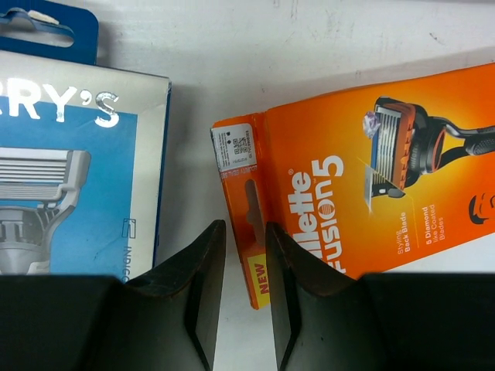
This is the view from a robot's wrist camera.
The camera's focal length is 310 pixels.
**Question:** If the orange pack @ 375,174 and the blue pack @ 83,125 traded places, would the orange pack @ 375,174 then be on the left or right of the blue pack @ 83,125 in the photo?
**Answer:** left

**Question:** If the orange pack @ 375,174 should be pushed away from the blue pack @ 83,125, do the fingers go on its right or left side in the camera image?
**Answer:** left

